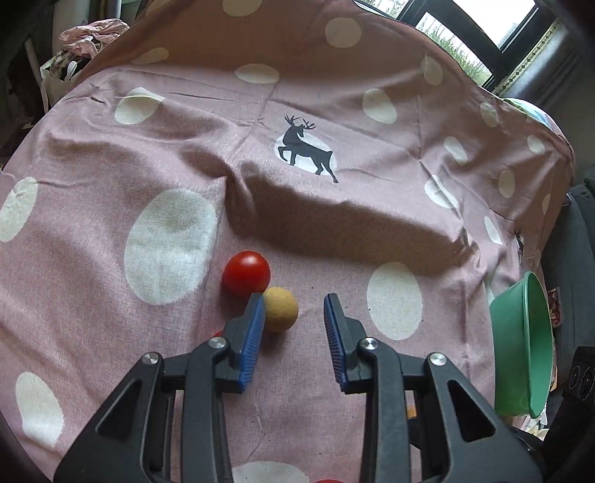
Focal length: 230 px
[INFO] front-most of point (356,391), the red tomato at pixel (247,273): Point (356,391)
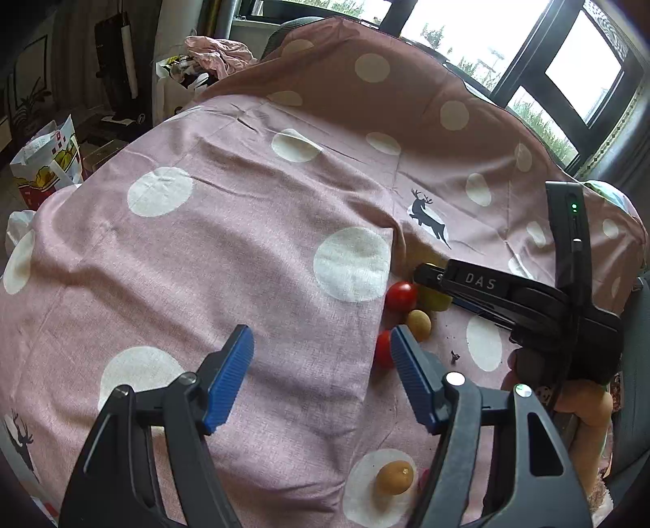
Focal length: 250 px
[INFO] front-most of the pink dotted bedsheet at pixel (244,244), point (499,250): The pink dotted bedsheet at pixel (244,244)
